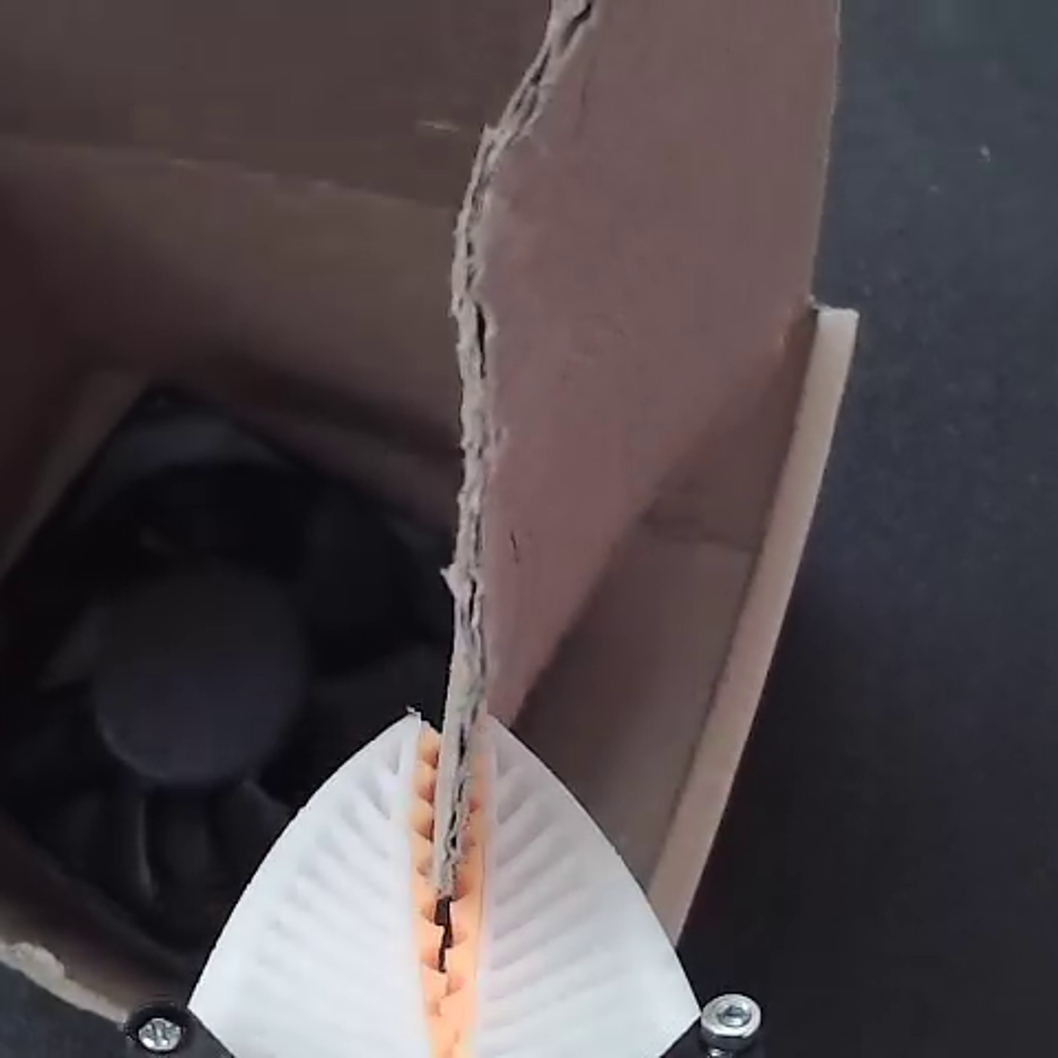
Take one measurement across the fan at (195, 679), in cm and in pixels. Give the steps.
Real size ≈ 9.9 cm
Edge pixels: (60, 858), (342, 485)
Size in the image = sqrt((342 - 60)^2 + (858 - 485)^2) = 468 px
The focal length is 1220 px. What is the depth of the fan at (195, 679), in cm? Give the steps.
Depth = focal length * real size / size in the image = 1220 * 9.9 / 468 = 25.8 cm
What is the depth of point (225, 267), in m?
0.223
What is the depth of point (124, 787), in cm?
23.6
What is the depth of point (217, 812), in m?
0.232
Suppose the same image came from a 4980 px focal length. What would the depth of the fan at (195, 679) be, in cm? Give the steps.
Depth = focal length * real size / size in the image = 4980 * 9.9 / 468 = 105.3 cm
